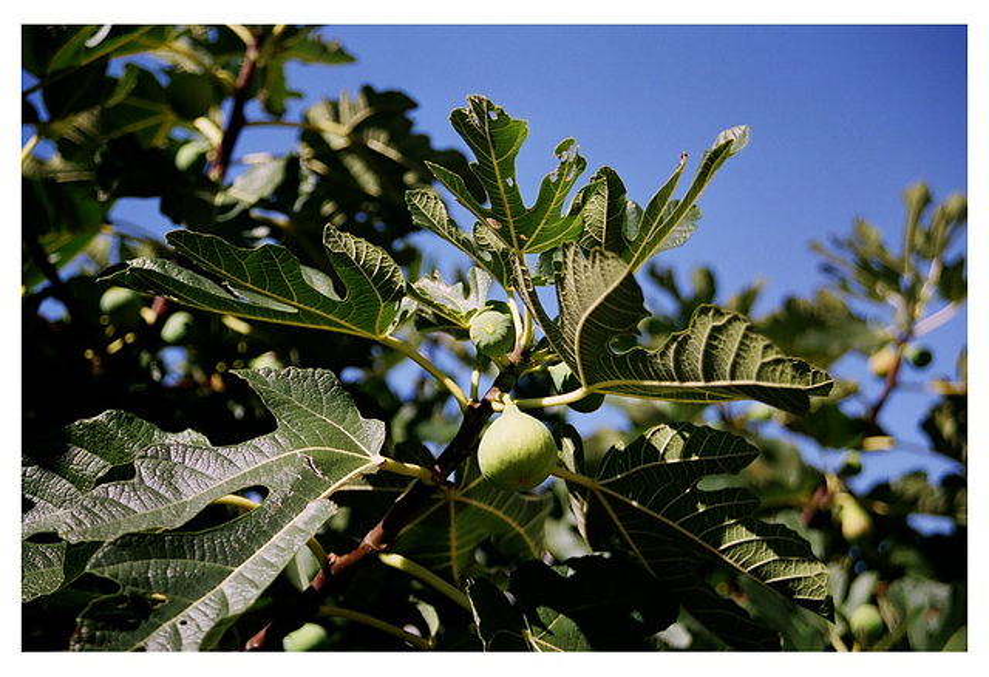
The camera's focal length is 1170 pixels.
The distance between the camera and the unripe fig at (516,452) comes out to 0.571 m.
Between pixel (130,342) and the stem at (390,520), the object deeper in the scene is pixel (130,342).
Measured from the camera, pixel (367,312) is 0.645 m away.
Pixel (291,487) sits 0.583 m from the camera.
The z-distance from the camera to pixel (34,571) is 0.640 m.
